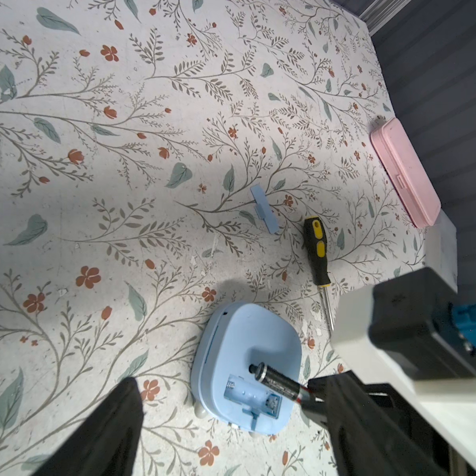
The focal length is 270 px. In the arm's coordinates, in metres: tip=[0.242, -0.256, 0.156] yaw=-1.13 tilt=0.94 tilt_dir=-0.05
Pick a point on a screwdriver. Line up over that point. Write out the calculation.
Screwdriver: at (315, 238)
Where the gripper would land: (134, 359)
Offset right in the image ≈ 0.198 m
Offset up in the image ≈ 0.120 m
Image right, in the arm's axes = (cos(yaw), sin(yaw)) = (cos(-1.13), sin(-1.13)) = (0.427, -0.904)
Image up, in the arm's axes = (-sin(yaw), cos(yaw)) = (0.904, 0.427)
Move = offset right × image right + offset up × image up = 0.198 × (0.427, -0.904) + 0.120 × (0.904, 0.427) = (0.193, -0.128) m
Goal = tip + move = (0.242, -0.256) + (0.193, -0.128) = (0.435, -0.384) m
Distance to move = √(0.193² + (-0.128)²) = 0.232 m
Lined up before the move (within 0.02 m)? 0.232 ≥ 0.02, so no
